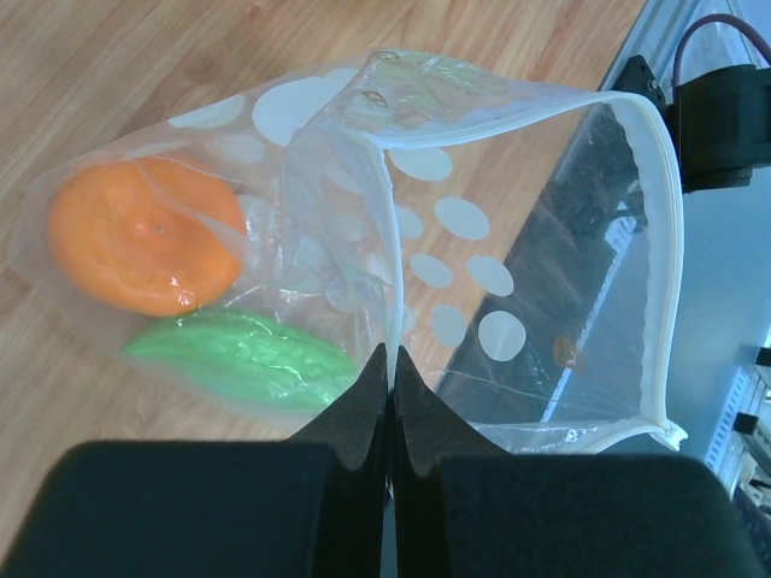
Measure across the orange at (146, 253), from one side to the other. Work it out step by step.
Actual span ≈ 7.4 cm
Opposite edges: (146, 158), (146, 313)
Span in pixels = 313 - 158 = 155 px
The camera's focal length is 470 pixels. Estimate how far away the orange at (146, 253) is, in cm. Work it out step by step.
Depth = focal length × actual span / span in pixels = 470 × 7.4 / 155 = 22.4 cm
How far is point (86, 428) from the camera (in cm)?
24.9
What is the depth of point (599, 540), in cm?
2.9
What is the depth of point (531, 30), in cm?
40.0
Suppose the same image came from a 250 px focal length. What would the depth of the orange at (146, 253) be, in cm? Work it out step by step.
Depth = focal length × actual span / span in pixels = 250 × 7.4 / 155 = 11.9 cm
